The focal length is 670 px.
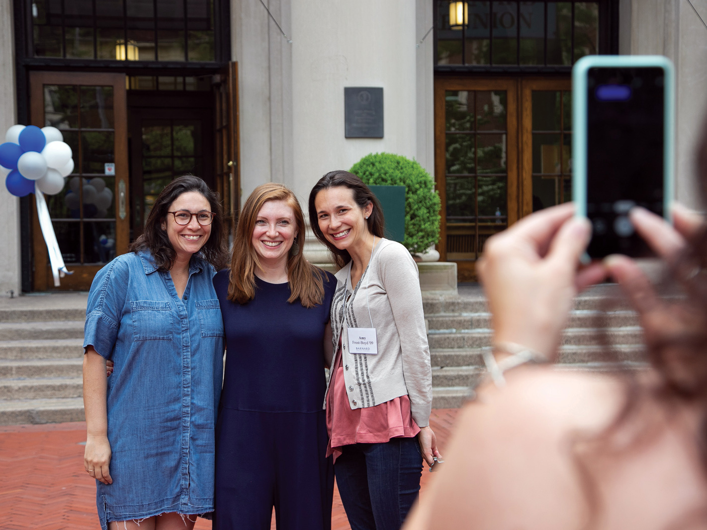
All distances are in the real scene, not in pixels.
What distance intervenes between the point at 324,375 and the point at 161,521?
892 mm

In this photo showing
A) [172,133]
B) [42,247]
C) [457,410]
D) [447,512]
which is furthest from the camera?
[172,133]

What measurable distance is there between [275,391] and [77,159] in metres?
7.95

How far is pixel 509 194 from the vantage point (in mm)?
10594

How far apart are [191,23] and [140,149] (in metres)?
2.60

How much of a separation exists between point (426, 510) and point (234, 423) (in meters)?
2.18

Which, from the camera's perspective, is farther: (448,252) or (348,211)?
(448,252)

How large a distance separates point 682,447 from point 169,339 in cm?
232

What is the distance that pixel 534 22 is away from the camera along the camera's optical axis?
34.4 feet

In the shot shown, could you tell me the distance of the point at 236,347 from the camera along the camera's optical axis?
2.83m

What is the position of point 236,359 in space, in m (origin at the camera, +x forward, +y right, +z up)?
(2.84, -0.49, -0.40)

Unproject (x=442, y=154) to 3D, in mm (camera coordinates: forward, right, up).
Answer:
(10484, 1384, 1721)

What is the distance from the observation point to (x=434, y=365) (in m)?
7.00

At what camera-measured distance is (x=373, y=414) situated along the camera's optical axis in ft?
8.77

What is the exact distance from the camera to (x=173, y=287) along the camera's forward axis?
2787 millimetres

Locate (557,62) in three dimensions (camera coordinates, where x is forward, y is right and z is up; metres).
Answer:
(10.55, 3.20, 3.18)

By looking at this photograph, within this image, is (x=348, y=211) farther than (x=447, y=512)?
Yes

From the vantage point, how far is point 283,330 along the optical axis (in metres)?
2.85

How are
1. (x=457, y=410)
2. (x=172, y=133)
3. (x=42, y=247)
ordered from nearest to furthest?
(x=457, y=410) < (x=42, y=247) < (x=172, y=133)

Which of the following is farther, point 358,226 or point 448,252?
point 448,252

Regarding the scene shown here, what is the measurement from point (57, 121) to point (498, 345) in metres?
10.1

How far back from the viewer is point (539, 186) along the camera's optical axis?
10.7m

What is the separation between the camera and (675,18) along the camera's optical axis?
9.45m
